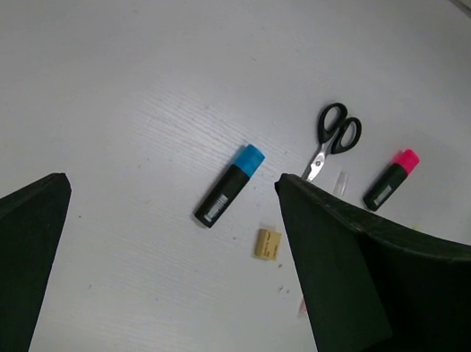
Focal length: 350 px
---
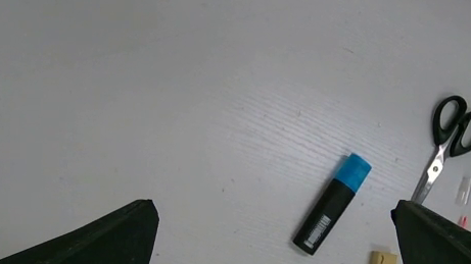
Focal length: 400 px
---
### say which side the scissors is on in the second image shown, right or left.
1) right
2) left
1

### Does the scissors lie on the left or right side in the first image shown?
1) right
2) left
1

